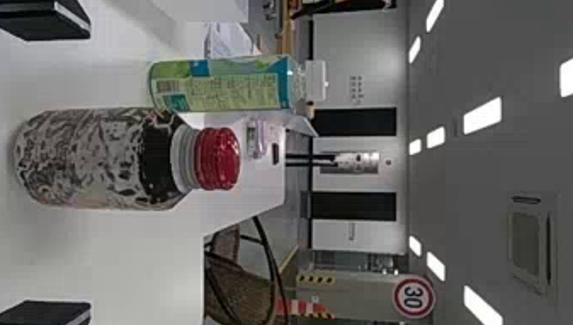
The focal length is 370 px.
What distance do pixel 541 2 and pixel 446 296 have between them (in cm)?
395.0

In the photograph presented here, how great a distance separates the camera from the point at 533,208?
3.29 metres

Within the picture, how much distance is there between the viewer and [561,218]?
290.6 cm

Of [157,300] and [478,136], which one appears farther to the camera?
[478,136]

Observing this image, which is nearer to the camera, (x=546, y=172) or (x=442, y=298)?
(x=546, y=172)

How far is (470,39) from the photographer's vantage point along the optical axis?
4911 mm

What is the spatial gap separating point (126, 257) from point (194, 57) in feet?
0.94

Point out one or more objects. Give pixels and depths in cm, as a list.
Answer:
- bottle [101,160]: 20.1 cm

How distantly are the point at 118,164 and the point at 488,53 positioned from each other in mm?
4951

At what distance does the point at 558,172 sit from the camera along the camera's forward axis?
9.782ft

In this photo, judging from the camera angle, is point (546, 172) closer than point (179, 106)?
No

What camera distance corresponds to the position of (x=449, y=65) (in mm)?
5689

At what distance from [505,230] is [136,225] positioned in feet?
13.69

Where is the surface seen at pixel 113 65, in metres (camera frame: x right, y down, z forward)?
(-0.153, -0.085, 0.317)

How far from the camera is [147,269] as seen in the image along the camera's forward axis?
14.59 inches

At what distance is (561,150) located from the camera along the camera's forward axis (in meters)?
2.95

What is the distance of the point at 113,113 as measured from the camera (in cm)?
21.5

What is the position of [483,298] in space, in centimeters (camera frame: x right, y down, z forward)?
(219.7, 152.7, 420.1)
